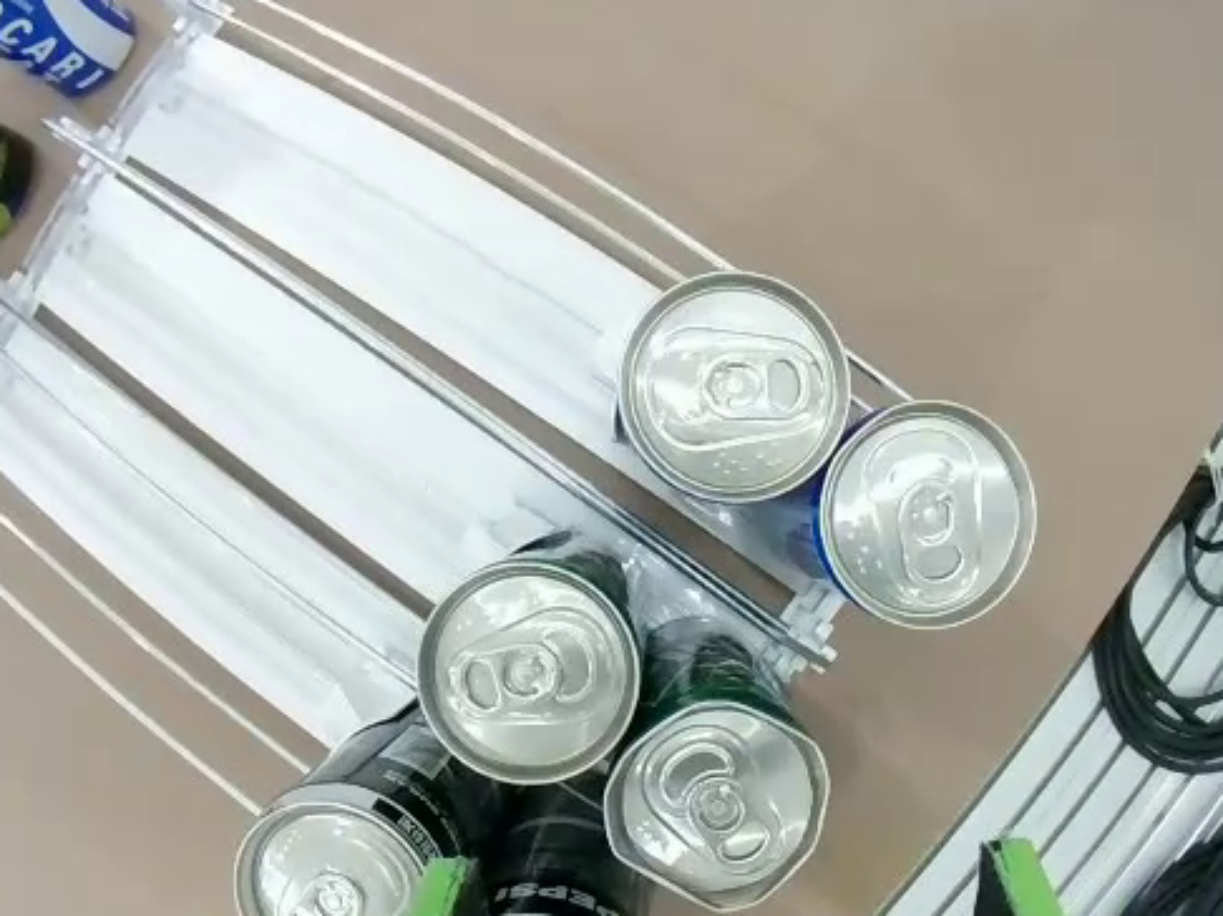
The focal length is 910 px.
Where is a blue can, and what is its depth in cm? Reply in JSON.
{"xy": [56, 28], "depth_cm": 28.0}
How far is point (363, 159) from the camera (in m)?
0.32
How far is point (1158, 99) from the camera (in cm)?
30.3
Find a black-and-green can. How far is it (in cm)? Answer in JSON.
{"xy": [723, 783], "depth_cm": 20.4}
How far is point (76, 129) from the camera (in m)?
0.33
